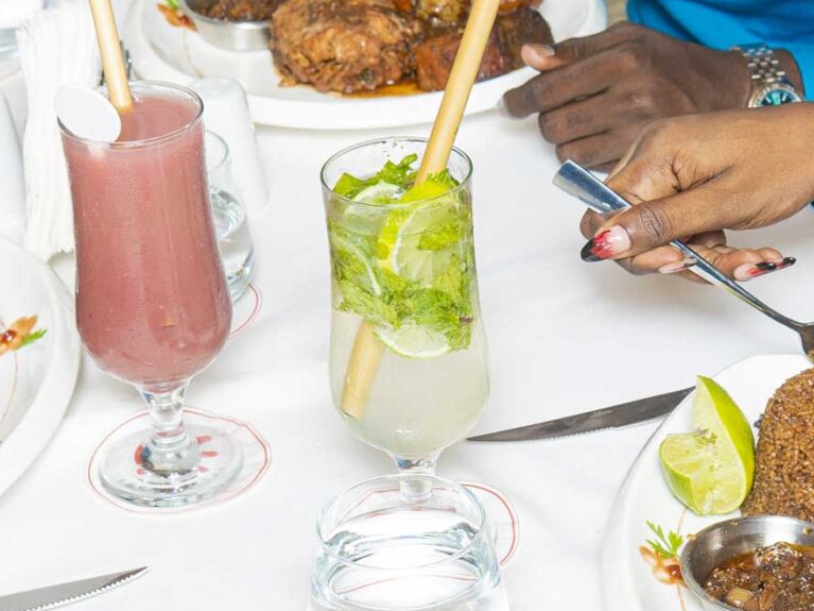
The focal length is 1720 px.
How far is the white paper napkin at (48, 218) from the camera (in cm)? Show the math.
Edge pixels: (58, 5), (63, 254)
True span ~ 21.6 cm
Apparent span = sqrt((63 - 58)**2 + (254 - 5)**2) = 249 px
Depth = focal length * true span / apparent span = 1720 * 21.6 / 249 = 149.2 cm
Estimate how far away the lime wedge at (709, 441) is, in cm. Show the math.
Edge pixels: (706, 376), (706, 515)
True span ~ 9.1 cm
Apparent span = 515 - 376 = 139 px
Depth = focal length * true span / apparent span = 1720 * 9.1 / 139 = 112.6 cm
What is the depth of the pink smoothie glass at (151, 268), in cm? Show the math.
Edge pixels: (135, 85), (170, 507)
True span ~ 28.3 cm
Apparent span = sqrt((170 - 135)**2 + (507 - 85)**2) = 423 px
Depth = focal length * true span / apparent span = 1720 * 28.3 / 423 = 115.1 cm
